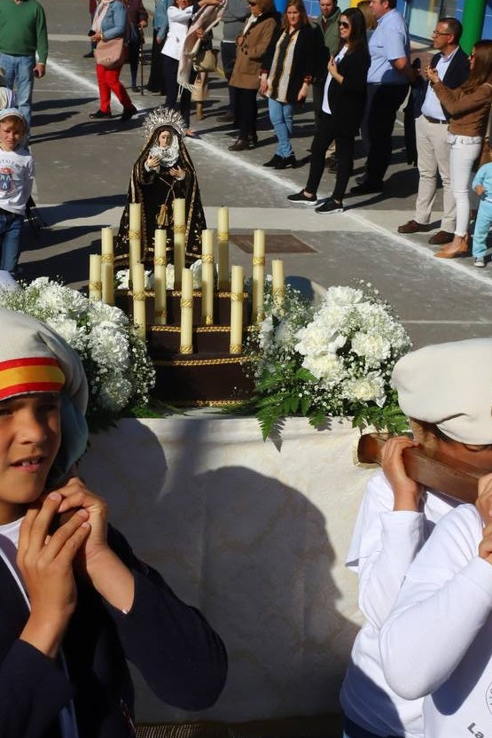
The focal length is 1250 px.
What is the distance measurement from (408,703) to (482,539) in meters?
0.93

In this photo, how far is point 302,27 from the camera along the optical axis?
45.7 feet

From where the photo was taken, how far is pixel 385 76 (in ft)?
45.4

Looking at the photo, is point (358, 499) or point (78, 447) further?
point (358, 499)

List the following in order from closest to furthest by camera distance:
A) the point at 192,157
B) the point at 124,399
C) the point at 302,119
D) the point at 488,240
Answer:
the point at 124,399 → the point at 488,240 → the point at 192,157 → the point at 302,119

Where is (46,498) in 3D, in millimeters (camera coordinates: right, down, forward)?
(-345, 224, 2164)

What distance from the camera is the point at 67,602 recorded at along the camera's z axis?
6.81 ft

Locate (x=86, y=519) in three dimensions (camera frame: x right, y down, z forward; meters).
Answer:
(-0.27, 0.26, 2.15)

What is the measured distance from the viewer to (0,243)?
367 inches

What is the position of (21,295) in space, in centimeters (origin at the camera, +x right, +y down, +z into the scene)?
(-77, -25, 427)

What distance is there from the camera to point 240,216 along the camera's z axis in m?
12.6

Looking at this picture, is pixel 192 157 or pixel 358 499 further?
pixel 192 157

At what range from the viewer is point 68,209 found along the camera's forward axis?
1266 centimetres

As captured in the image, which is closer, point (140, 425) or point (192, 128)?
point (140, 425)

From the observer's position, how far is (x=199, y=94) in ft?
55.8

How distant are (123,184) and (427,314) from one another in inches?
191

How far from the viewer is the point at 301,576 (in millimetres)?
4336

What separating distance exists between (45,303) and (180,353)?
666 millimetres

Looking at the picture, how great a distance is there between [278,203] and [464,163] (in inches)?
95.6

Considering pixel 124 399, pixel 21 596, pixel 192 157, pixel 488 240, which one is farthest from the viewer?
pixel 192 157

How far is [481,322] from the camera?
32.8 ft

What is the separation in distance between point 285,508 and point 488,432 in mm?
1520

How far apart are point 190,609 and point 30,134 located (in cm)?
1427
